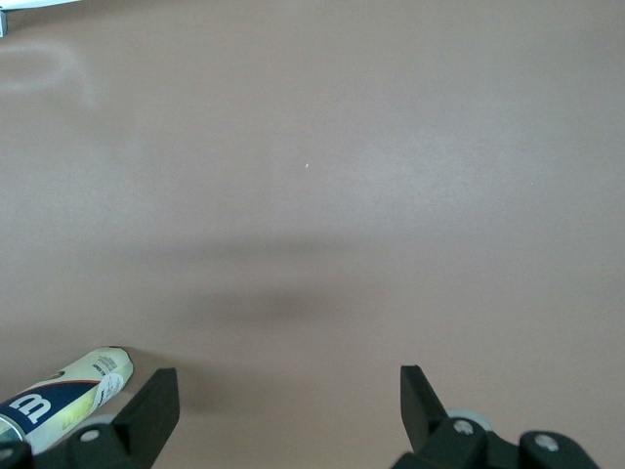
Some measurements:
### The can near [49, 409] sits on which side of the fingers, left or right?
The can near [49, 409]? left.

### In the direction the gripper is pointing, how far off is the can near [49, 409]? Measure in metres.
Approximately 0.241 m.

